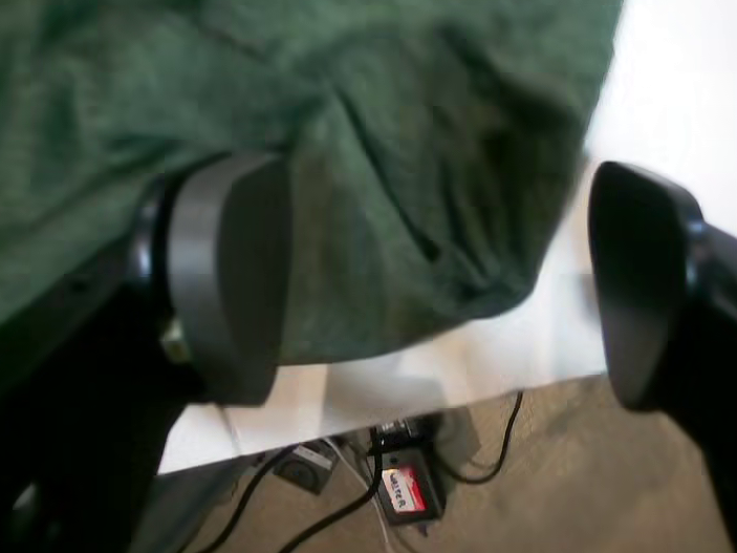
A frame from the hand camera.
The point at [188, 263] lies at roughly 0.08 m from the camera.
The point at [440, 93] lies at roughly 0.13 m from the camera.
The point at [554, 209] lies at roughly 0.13 m from the camera.
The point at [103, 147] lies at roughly 0.13 m from the camera.
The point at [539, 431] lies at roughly 0.98 m from the camera.
